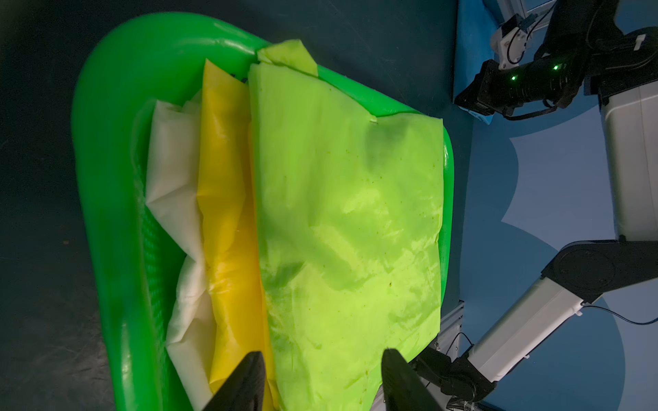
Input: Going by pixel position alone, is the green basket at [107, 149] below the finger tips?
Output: no
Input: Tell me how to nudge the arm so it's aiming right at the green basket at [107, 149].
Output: 3.7 inches left, then 2.6 inches up
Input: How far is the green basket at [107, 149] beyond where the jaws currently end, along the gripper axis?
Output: 1.4 inches
